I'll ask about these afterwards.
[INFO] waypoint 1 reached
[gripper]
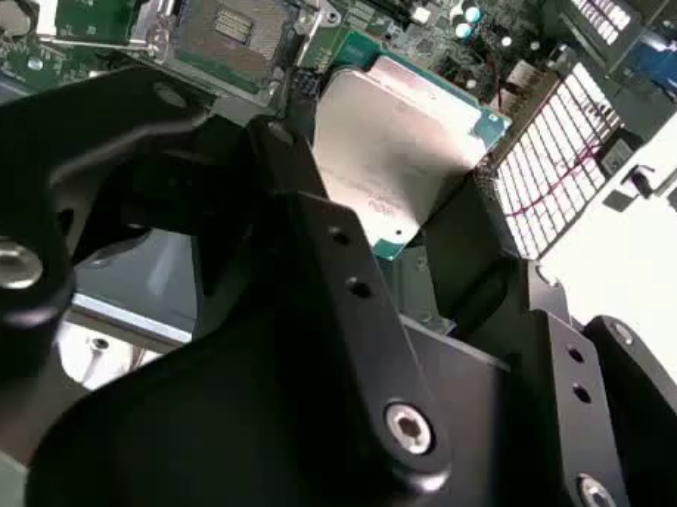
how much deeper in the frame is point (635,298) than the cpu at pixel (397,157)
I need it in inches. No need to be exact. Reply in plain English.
Point (635,298) sits 12 in further back.
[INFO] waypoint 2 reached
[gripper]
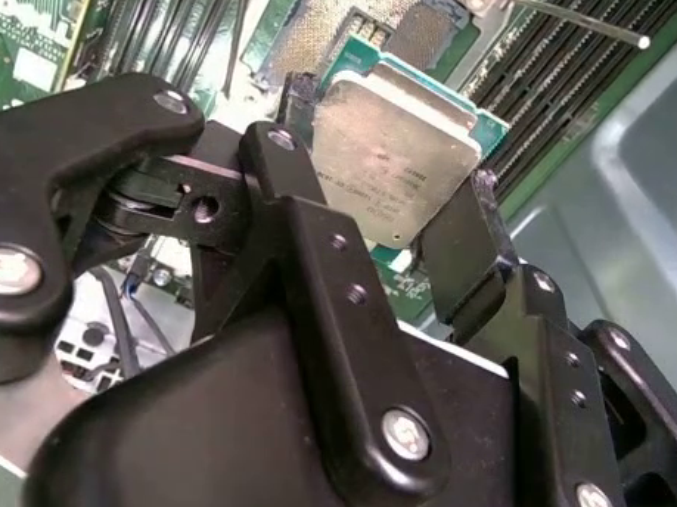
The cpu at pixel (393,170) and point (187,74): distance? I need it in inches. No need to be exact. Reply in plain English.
Around 4 in, point to point.
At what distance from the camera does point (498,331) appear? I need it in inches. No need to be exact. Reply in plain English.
5 in.
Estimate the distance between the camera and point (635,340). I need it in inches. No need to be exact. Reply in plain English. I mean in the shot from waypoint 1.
The camera is 5 in from point (635,340).
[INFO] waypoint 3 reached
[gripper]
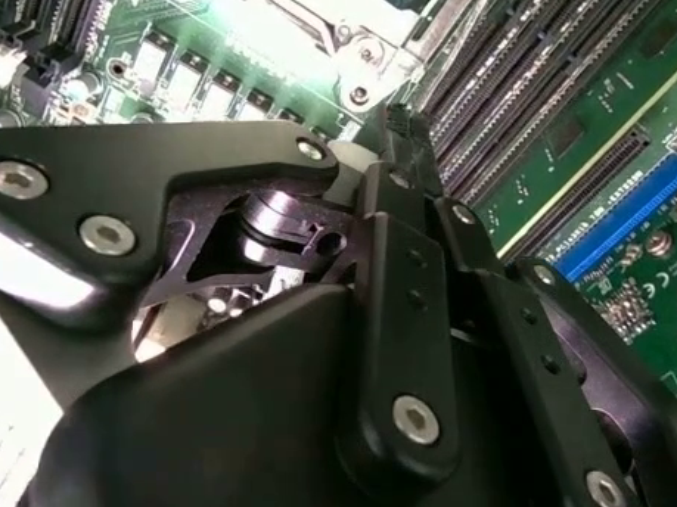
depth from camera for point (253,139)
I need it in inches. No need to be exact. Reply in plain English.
It's about 4 in away.
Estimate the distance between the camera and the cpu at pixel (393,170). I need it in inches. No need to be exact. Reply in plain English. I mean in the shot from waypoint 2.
Depth: 6 in.
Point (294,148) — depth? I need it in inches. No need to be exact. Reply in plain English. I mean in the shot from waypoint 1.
The depth is 5 in.
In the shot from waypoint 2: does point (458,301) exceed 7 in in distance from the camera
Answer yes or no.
no
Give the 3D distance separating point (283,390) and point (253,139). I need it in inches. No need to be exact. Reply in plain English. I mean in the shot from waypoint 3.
Best guess: 2 in.
